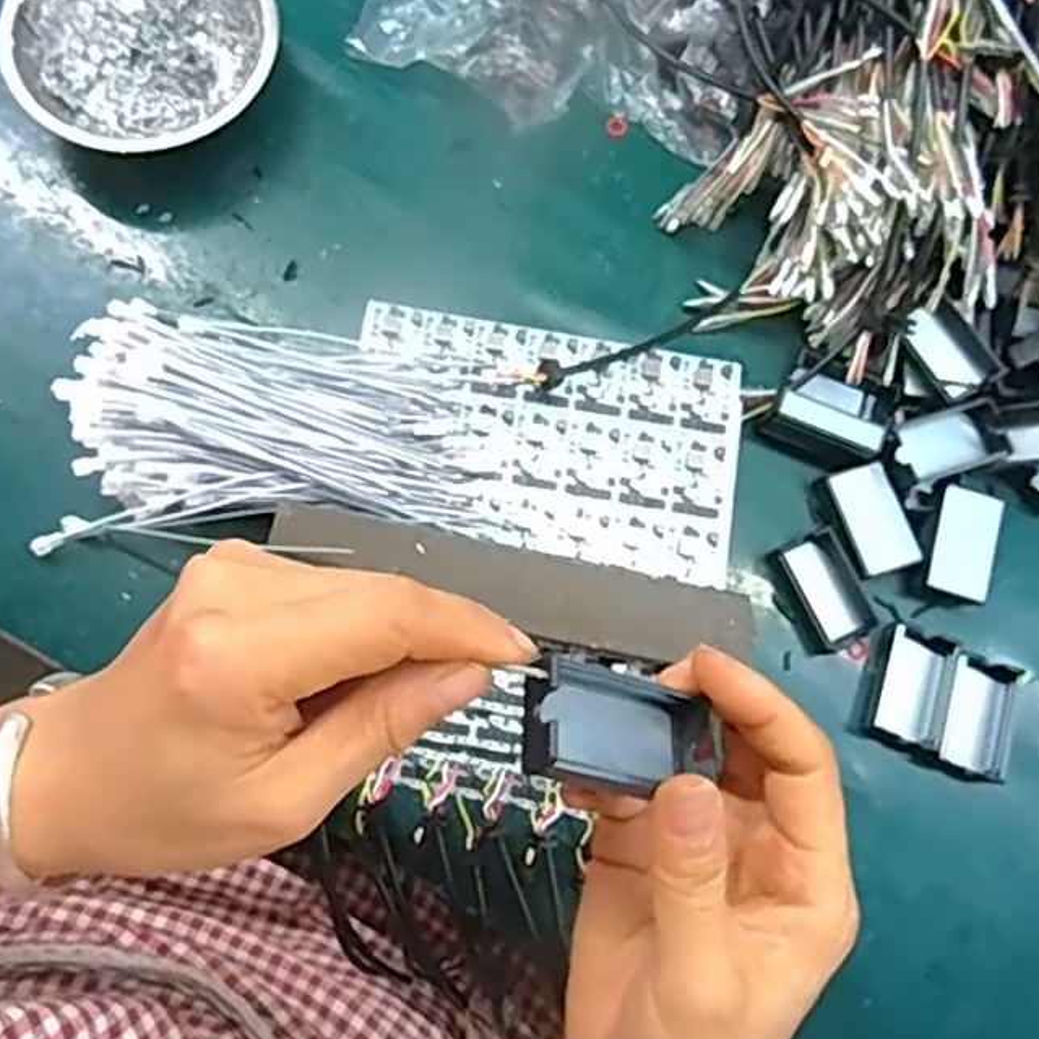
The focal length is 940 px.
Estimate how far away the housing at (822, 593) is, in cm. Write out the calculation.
Edge pixels: (795, 542), (850, 647)
Actual span ≈ 5.6 cm
Apparent span = √((850 - 795)² + (647 - 542)²) = 119 px
Distance from the camera = focal length × actual span / apparent span = 940 × 5.6 / 119 = 44.2 cm
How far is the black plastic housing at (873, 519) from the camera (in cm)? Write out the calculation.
Edge pixels: (852, 467), (895, 573)
Actual span ≈ 5.4 cm
Apparent span = √((895 - 852)² + (573 - 467)²) = 114 px
Distance from the camera = focal length × actual span / apparent span = 940 × 5.4 / 114 = 44.5 cm
